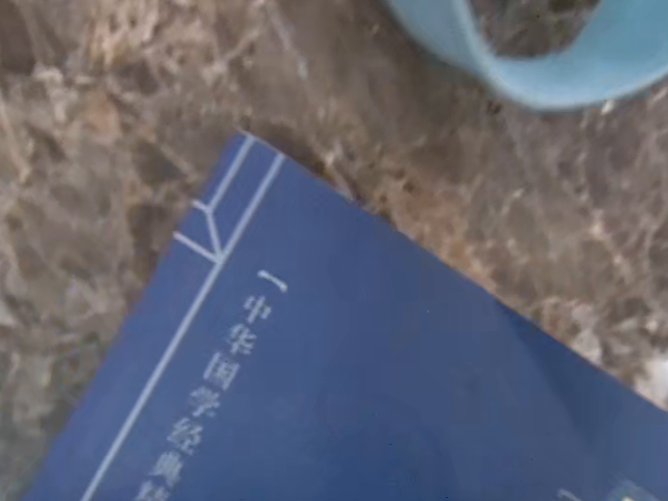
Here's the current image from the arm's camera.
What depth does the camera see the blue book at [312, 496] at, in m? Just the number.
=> 0.102
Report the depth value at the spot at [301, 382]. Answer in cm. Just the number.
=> 10.5
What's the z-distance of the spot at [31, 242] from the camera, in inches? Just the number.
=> 4.2
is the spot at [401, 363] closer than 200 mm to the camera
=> Yes
